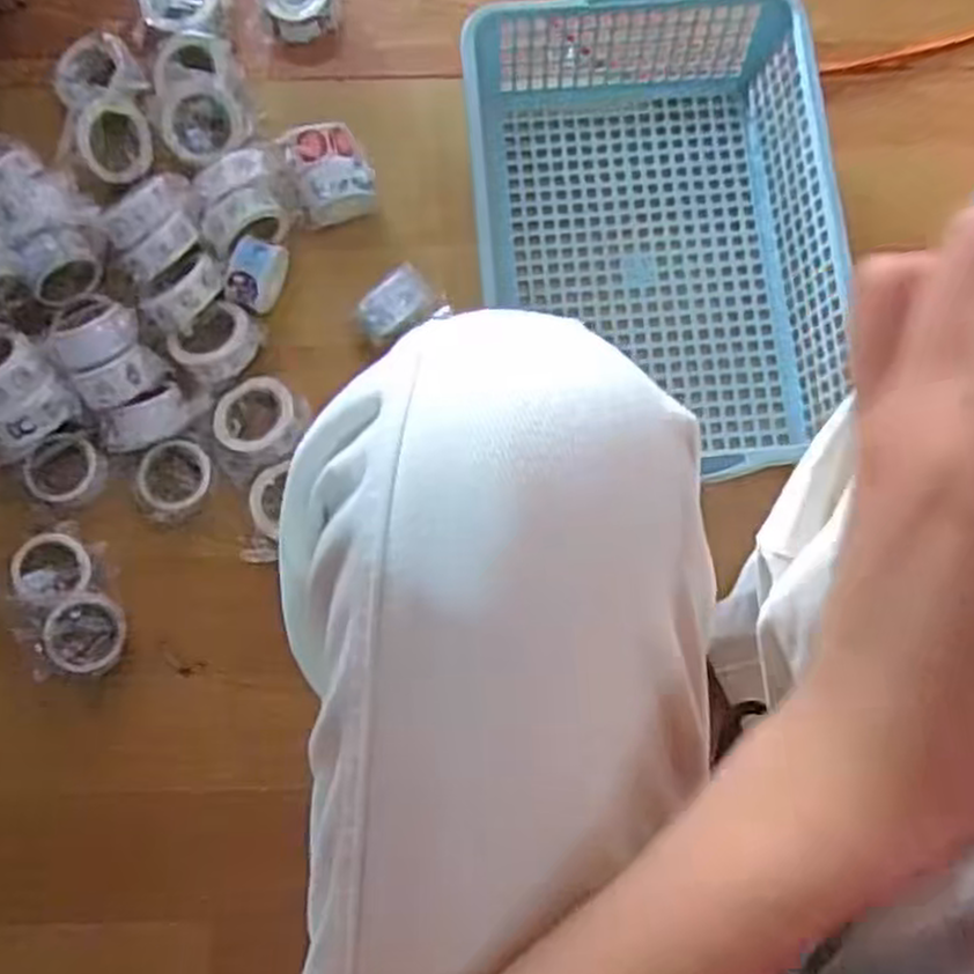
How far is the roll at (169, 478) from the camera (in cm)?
64.2
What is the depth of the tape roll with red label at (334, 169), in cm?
68.5
